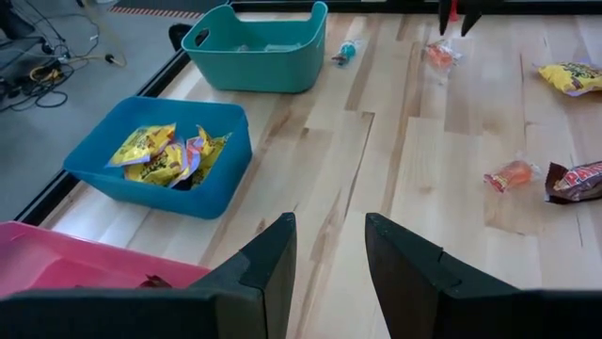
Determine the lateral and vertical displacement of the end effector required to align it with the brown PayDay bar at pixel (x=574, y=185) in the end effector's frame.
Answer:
239 millimeters right and 51 millimeters down
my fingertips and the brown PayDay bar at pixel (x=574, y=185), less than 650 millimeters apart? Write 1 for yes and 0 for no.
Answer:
1
